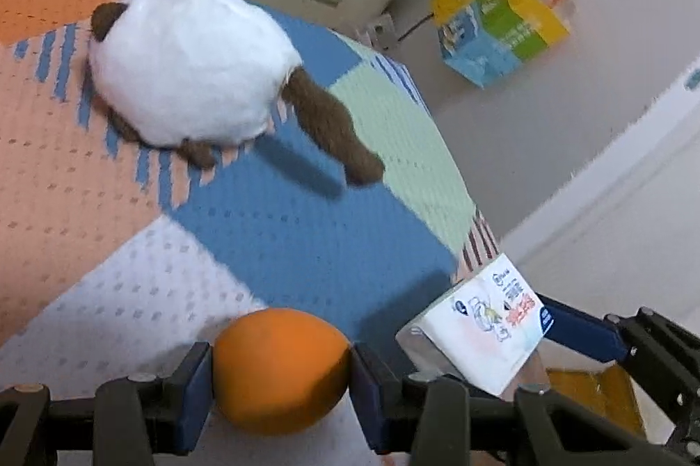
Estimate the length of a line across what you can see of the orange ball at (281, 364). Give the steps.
Actual size ≈ 3.7 cm
Opposite edges: (281, 308), (281, 434)
Size in pixels = 434 - 308 = 126 px
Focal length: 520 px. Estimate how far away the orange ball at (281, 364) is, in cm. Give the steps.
Distance from the camera = focal length × actual size / size in pixels = 520 × 3.7 / 126 = 15.3 cm
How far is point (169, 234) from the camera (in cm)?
19.8
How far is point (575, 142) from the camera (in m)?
0.673
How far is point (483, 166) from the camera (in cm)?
83.9
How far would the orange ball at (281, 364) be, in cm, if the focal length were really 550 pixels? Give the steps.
Distance from the camera = focal length × actual size / size in pixels = 550 × 3.7 / 126 = 16.2 cm
